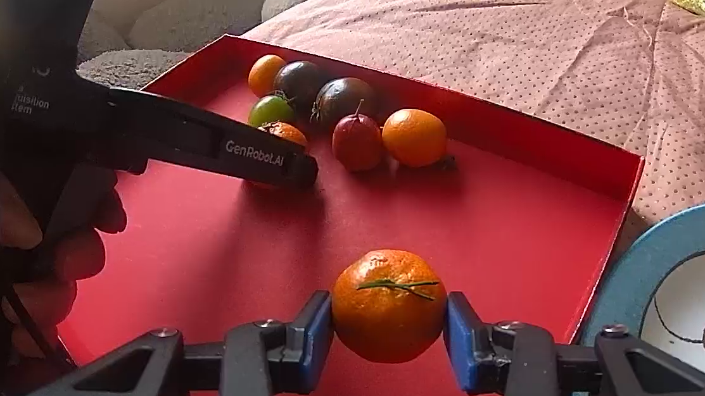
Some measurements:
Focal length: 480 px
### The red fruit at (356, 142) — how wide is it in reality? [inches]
It measures about 1.1 in.

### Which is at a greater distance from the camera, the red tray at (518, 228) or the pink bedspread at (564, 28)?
Probably the pink bedspread.

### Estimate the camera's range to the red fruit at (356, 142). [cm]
I'd say 26.1 cm.

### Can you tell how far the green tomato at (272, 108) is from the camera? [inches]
11.4 in.

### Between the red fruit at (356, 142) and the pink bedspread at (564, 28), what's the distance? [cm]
Just about 21.7 cm.

